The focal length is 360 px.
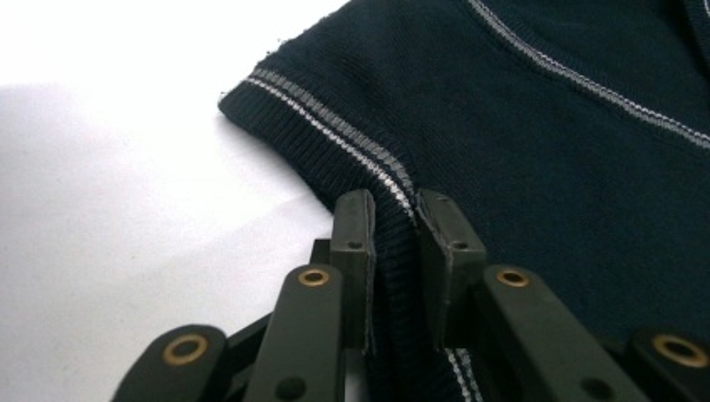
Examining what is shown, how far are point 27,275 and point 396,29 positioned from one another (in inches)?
5.71

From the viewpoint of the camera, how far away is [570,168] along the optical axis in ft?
0.42

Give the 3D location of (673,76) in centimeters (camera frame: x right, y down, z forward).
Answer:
(15.3, -6.0, 17.3)

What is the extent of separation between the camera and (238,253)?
0.11m

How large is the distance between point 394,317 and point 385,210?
2.7 centimetres

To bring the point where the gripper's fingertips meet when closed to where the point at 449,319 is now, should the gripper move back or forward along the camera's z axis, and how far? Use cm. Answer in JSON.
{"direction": "back", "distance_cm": 3.7}

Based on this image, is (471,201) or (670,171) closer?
(471,201)

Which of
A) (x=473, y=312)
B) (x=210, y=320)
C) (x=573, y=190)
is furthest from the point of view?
(x=573, y=190)

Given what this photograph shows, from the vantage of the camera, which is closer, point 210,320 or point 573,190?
point 210,320

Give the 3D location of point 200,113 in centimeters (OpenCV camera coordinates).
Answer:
(-5.6, -3.2, 13.0)

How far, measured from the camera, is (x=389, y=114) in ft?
0.38

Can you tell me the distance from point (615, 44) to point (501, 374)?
187mm

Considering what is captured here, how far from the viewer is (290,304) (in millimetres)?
64

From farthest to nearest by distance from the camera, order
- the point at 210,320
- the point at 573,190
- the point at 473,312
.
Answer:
the point at 573,190, the point at 210,320, the point at 473,312

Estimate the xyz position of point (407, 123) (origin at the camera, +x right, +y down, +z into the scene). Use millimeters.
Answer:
(17, -25, 119)

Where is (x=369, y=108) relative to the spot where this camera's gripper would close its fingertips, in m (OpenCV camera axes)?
(-0.005, -0.037, 0.001)

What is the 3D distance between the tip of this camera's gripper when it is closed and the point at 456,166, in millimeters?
29

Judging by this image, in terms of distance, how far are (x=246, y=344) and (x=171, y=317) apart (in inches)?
1.71

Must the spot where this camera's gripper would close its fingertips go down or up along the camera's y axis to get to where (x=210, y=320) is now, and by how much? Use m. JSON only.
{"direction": "down", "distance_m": 0.025}

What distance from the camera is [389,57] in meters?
0.13

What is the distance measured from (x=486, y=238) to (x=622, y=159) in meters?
0.07

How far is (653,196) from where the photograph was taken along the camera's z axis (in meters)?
0.13

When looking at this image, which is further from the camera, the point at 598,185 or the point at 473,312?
the point at 598,185

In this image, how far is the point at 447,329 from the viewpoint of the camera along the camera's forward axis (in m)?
0.08

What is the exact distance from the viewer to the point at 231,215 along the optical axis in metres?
0.11

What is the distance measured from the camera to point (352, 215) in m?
0.09

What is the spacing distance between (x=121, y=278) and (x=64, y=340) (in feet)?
0.06
